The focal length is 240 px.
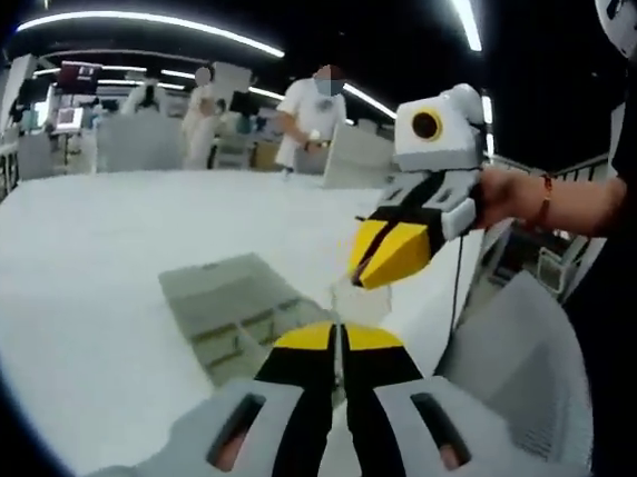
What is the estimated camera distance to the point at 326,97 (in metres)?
1.497

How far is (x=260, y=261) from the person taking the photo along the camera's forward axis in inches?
14.48

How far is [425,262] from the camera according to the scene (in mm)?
135

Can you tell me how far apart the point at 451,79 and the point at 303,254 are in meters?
4.181

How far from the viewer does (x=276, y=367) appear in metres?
0.074

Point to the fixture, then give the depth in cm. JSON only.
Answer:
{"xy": [239, 312], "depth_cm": 26.1}

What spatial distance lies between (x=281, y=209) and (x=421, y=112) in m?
0.645

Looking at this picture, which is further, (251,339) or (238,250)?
(238,250)

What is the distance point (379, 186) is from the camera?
5.553 feet

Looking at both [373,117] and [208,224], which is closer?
[208,224]

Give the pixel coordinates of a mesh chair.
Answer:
(518, 385)

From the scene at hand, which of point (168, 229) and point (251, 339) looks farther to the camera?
point (168, 229)

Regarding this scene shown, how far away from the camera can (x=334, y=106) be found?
5.087 feet

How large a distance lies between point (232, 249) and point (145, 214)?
283 mm

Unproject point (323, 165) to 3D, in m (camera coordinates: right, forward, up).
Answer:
(0.033, 1.624, 0.520)

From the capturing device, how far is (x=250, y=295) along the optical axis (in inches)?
11.63

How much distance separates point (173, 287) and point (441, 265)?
650 millimetres

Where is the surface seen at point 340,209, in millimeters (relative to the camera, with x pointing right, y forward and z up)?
(85, 922, 113)

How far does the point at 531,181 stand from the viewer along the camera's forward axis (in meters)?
0.177
